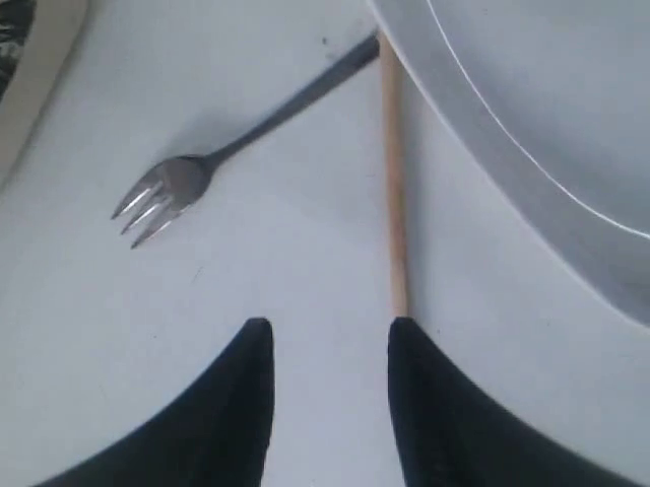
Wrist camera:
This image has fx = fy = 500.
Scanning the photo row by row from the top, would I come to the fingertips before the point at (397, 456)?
yes
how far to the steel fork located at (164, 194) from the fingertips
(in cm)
13.3 cm
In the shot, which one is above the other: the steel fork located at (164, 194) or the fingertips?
the steel fork located at (164, 194)
